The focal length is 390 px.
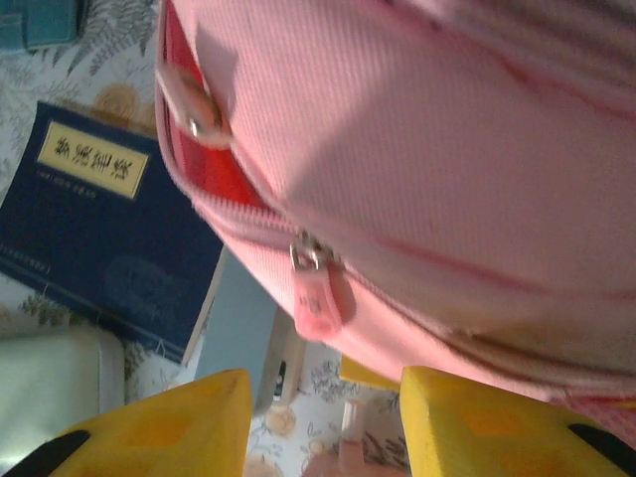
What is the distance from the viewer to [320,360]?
0.759 feet

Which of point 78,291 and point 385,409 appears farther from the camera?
point 78,291

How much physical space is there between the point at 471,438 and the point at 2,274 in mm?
335

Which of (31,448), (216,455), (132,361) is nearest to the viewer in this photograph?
(216,455)

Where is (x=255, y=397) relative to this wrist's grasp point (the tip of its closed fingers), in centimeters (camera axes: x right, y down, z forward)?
(-3.0, 3.5, 8.0)

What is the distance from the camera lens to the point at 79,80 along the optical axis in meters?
0.30

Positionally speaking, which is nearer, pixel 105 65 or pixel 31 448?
pixel 31 448

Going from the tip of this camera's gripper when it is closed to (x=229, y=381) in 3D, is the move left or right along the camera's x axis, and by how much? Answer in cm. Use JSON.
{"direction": "left", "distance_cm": 2.1}

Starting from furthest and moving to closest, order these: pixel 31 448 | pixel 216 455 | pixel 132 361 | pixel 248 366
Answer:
1. pixel 132 361
2. pixel 31 448
3. pixel 248 366
4. pixel 216 455

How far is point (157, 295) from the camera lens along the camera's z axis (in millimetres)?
248

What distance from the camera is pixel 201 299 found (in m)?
0.24

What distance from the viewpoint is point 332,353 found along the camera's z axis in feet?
0.76

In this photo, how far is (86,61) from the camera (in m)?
0.30

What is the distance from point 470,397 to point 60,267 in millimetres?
286

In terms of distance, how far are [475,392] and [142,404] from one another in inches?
2.52

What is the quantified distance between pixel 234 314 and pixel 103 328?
0.419 ft

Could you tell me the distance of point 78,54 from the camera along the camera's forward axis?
0.31 metres

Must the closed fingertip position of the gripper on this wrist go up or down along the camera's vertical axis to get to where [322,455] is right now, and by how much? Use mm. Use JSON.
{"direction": "down", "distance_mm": 90}

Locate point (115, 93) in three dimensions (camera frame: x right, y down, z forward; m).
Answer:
(-0.156, -0.110, 0.292)

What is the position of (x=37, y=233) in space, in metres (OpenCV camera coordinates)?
(-0.204, -0.004, 0.275)

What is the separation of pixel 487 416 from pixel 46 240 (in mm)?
305

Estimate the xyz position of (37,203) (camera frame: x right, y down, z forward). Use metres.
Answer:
(-0.206, -0.025, 0.279)

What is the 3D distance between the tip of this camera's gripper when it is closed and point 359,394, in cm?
14.3

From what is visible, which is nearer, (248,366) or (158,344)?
(248,366)

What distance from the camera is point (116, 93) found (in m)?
0.29

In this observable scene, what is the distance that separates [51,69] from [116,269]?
18.4 cm

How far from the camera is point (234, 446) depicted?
0.08 meters
